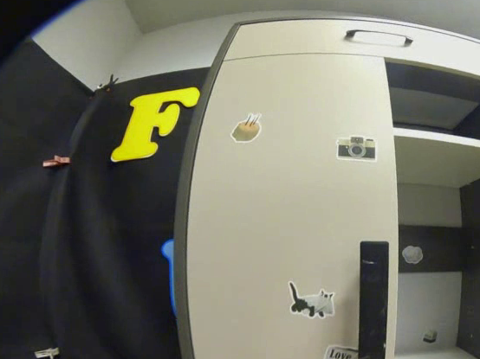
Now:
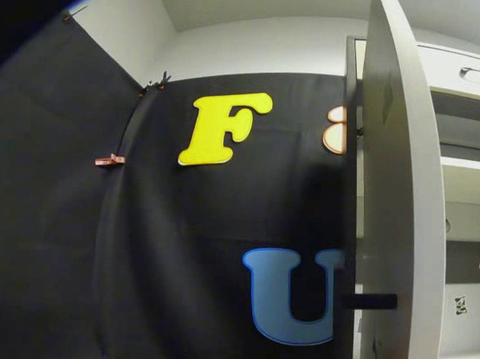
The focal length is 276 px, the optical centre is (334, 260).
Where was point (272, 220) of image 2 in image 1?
hidden
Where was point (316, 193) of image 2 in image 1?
hidden
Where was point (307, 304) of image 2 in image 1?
hidden
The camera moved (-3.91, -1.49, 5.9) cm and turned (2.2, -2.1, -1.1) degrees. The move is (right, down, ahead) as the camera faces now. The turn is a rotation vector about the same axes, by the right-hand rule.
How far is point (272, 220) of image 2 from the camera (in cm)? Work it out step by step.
In image 1: hidden, so can't triangulate
Depth ≈ 69.0 cm
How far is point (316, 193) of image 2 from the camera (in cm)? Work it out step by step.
In image 1: hidden, so can't triangulate
Depth ≈ 70.4 cm
